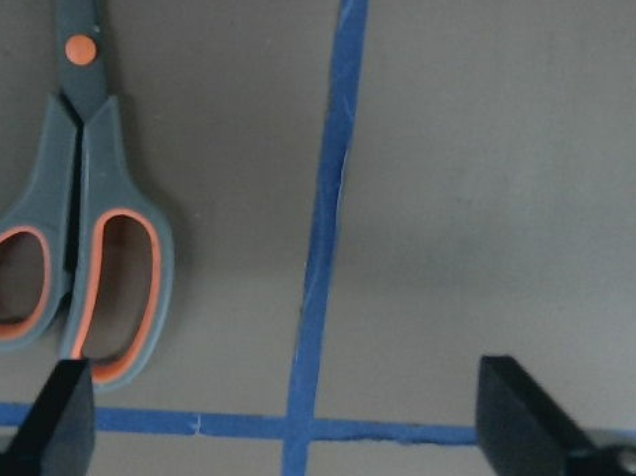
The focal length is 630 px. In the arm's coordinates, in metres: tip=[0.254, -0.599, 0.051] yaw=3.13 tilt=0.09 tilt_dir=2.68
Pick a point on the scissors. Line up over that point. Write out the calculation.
Scissors: pixel (81, 186)
Spot straight below the gripper: (256, 342)
Gap right in the image ≈ -0.057 m
Gap up in the image ≈ 0.054 m
Image right, in the arm's axes = (cos(yaw), sin(yaw)) = (cos(3.13), sin(3.13)) = (-1.000, 0.012)
Image up, in the arm's axes = (-sin(yaw), cos(yaw)) = (-0.012, -1.000)
Move = gap right × image right + gap up × image up = -0.057 × (-1.000, 0.012) + 0.054 × (-0.012, -1.000) = (0.056, -0.055) m
Target = tip + move = (0.254, -0.599) + (0.056, -0.055) = (0.310, -0.654) m
Distance to move = √(0.056² + (-0.055)²) = 0.078 m
Lined up before moving (within 0.02 m)? 0.078 ≥ 0.02, so no
